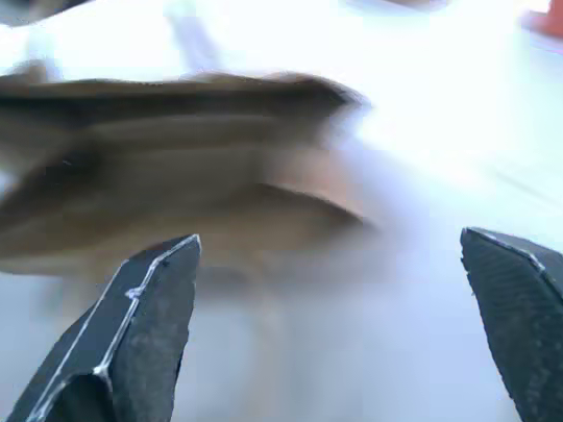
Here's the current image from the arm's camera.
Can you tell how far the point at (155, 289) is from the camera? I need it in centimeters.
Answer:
~7.4 cm
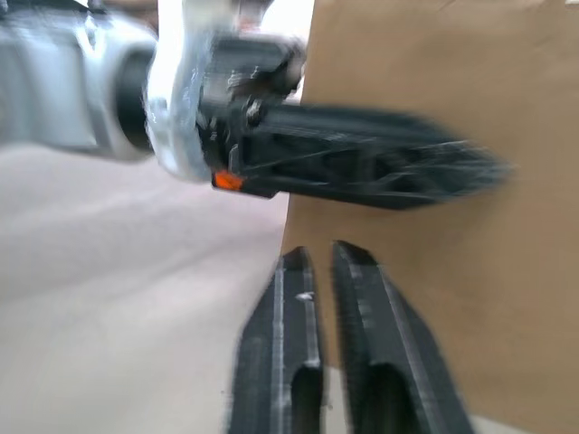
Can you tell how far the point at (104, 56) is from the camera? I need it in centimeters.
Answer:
~12.4 cm
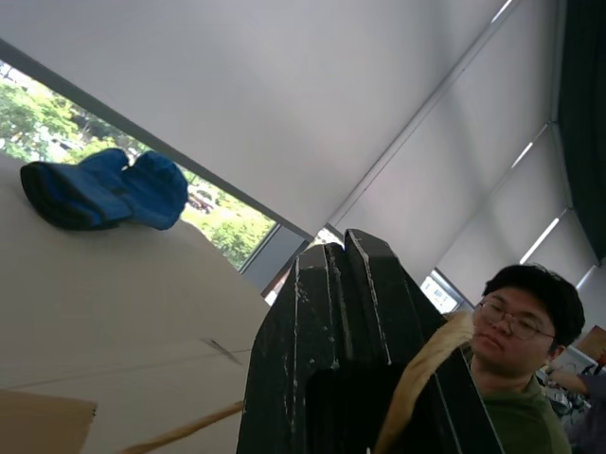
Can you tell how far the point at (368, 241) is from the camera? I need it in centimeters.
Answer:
~8.0 cm
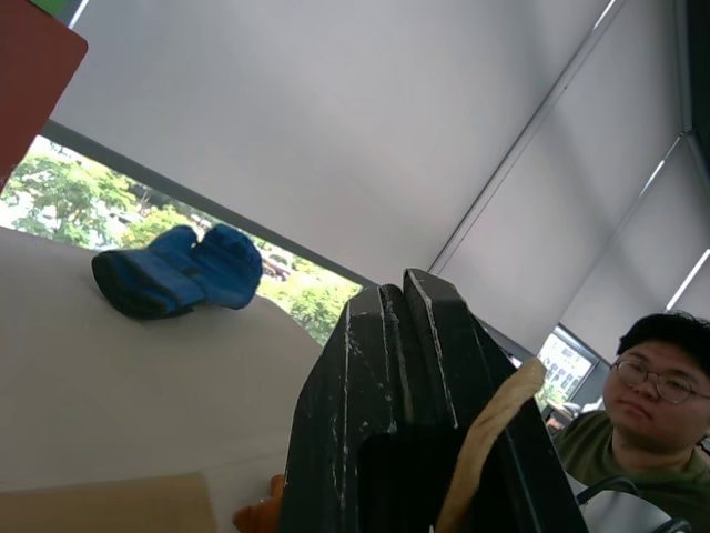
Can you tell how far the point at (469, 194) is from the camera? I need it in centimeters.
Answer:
~137.5 cm
